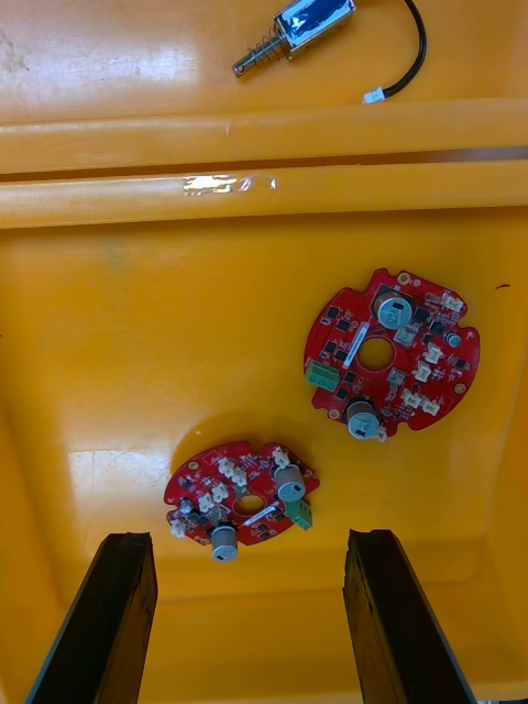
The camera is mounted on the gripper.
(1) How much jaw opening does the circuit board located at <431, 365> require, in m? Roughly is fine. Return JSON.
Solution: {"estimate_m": 0.09}
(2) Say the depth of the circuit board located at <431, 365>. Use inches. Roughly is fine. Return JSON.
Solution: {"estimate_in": 9}
